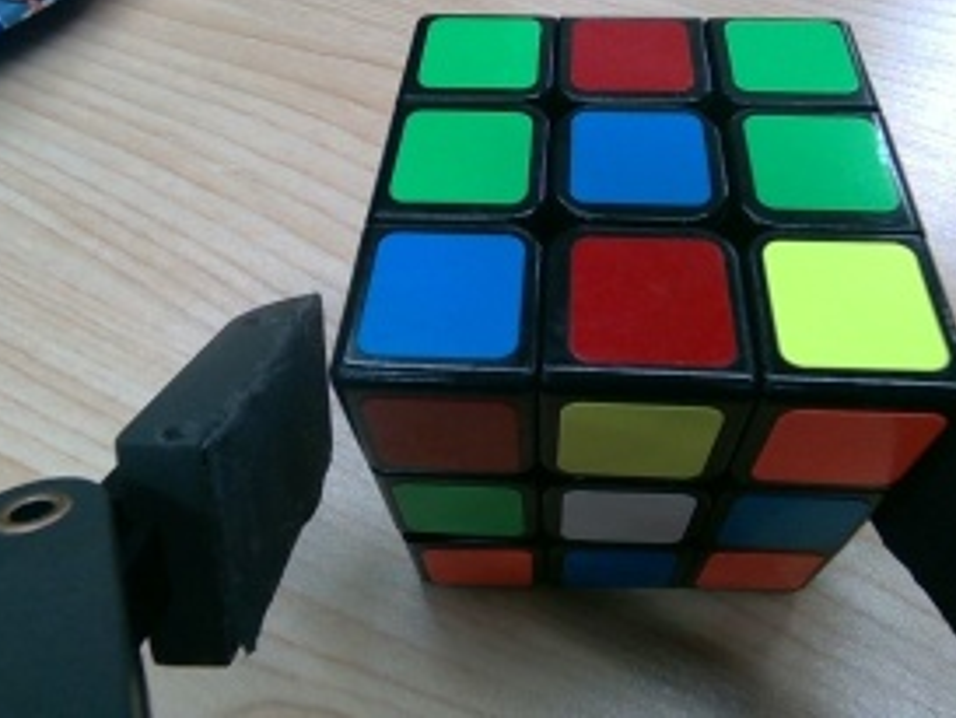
- Roughly how long would you say the scrambled multicoloured puzzle cube is?
- ~0.073 meters
- Could a parallel gripper set to 0.088 meters close around the scrambled multicoloured puzzle cube? True or false?
- True
- What's the range from the camera to the scrambled multicoloured puzzle cube?
- ~0.061 meters
